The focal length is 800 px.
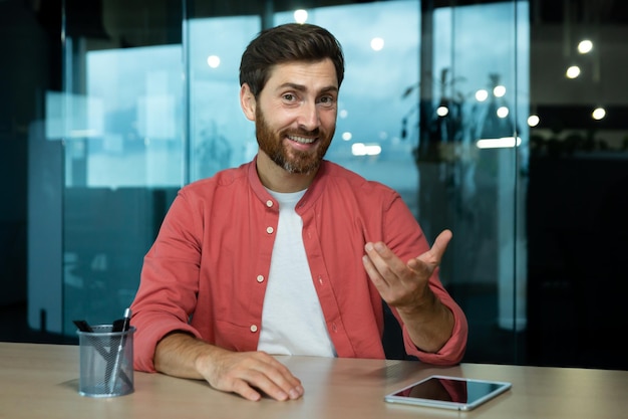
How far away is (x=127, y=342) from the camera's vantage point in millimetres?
1469

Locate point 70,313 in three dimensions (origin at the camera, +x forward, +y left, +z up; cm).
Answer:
(494, 151, -65)

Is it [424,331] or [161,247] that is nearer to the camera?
[424,331]

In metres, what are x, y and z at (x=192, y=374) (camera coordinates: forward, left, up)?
(1.60, 0.25, -0.33)

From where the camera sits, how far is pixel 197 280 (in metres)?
2.12

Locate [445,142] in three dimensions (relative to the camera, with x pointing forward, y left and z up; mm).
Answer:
(4375, -725, 370)

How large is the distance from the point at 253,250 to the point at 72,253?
10.1 feet

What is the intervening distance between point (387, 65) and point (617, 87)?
1233 mm

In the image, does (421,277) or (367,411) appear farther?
(421,277)

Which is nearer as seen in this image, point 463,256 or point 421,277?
point 421,277

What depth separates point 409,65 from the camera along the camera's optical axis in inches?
174

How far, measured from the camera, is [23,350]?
1.96m

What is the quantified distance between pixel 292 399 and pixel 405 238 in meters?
0.82

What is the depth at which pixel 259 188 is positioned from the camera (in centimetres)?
223

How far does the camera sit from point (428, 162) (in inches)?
173

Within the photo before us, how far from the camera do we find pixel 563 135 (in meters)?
4.29

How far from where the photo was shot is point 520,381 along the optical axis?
62.5 inches

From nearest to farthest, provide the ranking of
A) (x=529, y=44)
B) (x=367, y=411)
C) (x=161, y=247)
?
(x=367, y=411) → (x=161, y=247) → (x=529, y=44)

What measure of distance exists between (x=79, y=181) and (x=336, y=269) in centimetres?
313

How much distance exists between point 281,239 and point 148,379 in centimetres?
67

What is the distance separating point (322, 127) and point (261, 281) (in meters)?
0.45

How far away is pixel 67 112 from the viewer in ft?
16.0

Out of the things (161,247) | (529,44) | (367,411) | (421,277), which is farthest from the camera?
(529,44)
